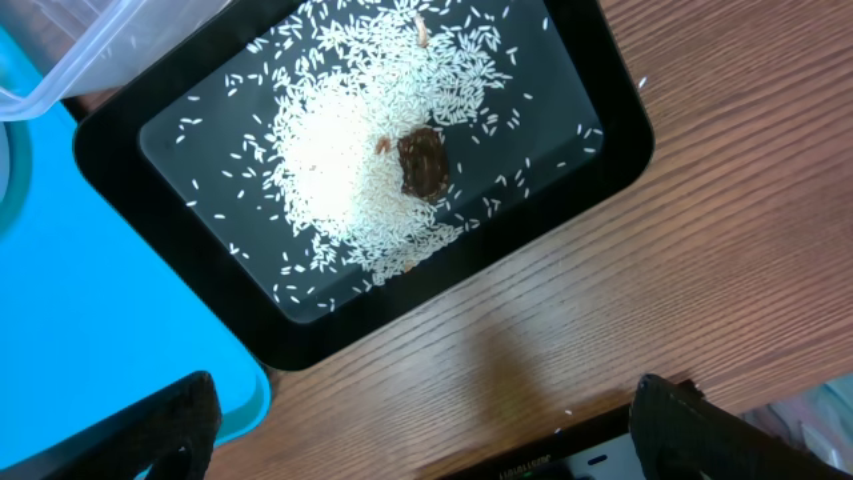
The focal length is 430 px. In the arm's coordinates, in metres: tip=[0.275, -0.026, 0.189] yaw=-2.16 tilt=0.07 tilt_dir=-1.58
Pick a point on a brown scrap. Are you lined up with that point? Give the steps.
Brown scrap: pixel (423, 163)
Where the gripper would land: (406, 183)
Error right in the image ~ 0.010 m
Error up in the image ~ 0.014 m
Image right, in the arm's axes = (cos(yaw), sin(yaw)) = (cos(-2.16), sin(-2.16)) = (-0.556, -0.831)
Image up, in the arm's axes = (-sin(yaw), cos(yaw)) = (0.831, -0.556)
Move = error right * image right + error up * image up = 0.010 * (-0.556, -0.831) + 0.014 * (0.831, -0.556) = (0.006, -0.016) m
New position = tip + move = (0.275, -0.026) + (0.006, -0.016) = (0.281, -0.042) m
Distance to move = sqrt(0.006**2 + (-0.016)**2) = 0.017 m
Lined up (within 0.02 m)? 0.017 < 0.02, so yes
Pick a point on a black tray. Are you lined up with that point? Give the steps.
Black tray: pixel (133, 159)
Where the gripper would land: (406, 183)
Error right in the image ~ -0.164 m
Error up in the image ~ 0.015 m
Image right, in the arm's axes = (cos(yaw), sin(yaw)) = (cos(-2.16), sin(-2.16)) = (-0.556, -0.831)
Image up, in the arm's axes = (-sin(yaw), cos(yaw)) = (0.831, -0.556)
Move = error right * image right + error up * image up = -0.164 * (-0.556, -0.831) + 0.015 * (0.831, -0.556) = (0.104, 0.128) m
New position = tip + move = (0.275, -0.026) + (0.104, 0.128) = (0.379, 0.102) m
Distance to move = sqrt(0.104**2 + 0.128**2) = 0.165 m
Lined up (within 0.02 m)? 0.165 >= 0.02, so no
